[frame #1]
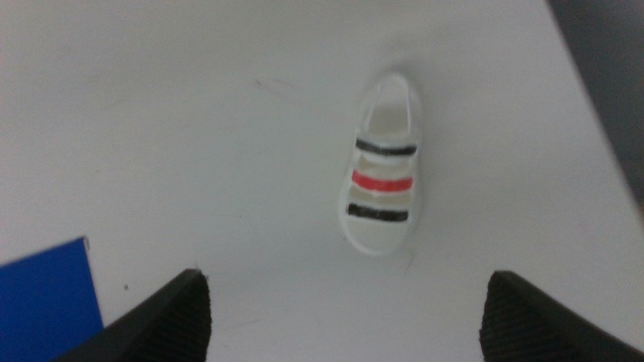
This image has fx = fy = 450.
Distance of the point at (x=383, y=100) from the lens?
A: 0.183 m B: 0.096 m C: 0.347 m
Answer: C
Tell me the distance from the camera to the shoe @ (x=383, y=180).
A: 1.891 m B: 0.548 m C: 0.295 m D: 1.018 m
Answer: C
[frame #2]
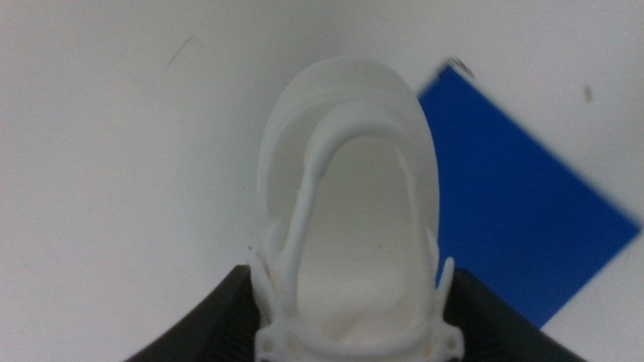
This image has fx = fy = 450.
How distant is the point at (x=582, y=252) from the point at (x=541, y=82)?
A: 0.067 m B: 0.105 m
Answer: A
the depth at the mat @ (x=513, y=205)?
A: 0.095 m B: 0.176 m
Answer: B
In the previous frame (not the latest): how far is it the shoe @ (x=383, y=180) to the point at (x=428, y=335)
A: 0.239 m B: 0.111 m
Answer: B
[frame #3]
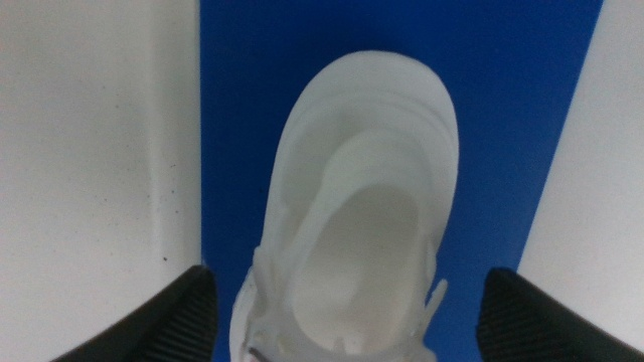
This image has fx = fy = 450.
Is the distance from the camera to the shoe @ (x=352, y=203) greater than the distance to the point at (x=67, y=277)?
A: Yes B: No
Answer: B
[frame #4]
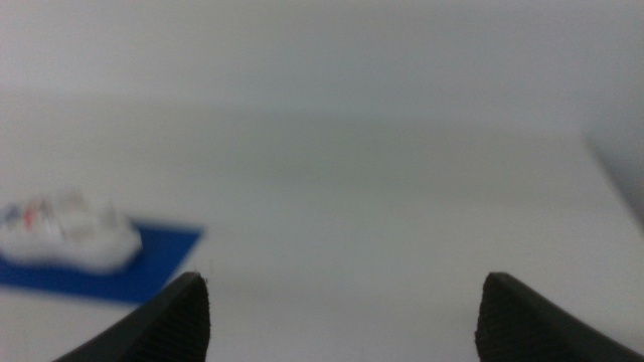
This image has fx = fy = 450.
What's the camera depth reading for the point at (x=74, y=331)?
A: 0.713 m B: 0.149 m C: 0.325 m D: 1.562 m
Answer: C
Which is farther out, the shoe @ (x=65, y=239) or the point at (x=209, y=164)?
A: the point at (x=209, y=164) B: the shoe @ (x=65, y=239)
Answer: A
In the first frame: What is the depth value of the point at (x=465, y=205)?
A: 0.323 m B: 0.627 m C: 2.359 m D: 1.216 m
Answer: A
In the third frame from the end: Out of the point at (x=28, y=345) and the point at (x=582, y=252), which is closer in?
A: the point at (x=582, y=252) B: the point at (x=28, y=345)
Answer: A
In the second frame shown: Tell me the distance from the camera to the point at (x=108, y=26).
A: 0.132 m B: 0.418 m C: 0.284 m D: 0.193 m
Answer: D
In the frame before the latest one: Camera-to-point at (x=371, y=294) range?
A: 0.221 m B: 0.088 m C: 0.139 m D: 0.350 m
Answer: C
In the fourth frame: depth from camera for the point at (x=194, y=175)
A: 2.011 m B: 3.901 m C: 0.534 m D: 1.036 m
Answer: C
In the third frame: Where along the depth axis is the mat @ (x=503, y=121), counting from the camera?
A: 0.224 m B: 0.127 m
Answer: B
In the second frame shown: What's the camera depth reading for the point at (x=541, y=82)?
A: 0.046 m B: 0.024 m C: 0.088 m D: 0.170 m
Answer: D
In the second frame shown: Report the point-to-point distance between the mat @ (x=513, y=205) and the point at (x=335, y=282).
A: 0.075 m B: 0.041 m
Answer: A
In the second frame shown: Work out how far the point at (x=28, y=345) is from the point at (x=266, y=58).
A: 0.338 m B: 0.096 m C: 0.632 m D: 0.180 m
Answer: D
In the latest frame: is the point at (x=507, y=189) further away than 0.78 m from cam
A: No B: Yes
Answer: A
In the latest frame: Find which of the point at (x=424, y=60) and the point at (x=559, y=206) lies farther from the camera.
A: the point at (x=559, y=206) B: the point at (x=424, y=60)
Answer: B
